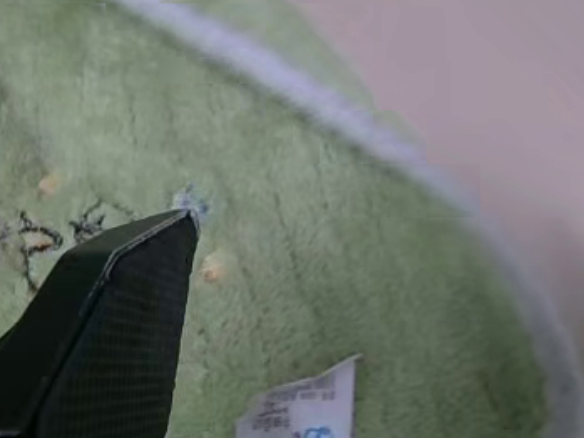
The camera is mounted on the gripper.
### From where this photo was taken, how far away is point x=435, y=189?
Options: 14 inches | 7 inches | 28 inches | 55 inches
7 inches

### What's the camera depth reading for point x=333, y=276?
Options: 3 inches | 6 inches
6 inches

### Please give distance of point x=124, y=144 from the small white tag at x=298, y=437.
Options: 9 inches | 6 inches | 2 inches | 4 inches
4 inches

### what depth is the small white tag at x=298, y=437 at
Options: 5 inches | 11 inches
5 inches

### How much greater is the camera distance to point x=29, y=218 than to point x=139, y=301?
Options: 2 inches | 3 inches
3 inches

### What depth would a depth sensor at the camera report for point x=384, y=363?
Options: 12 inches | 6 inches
6 inches

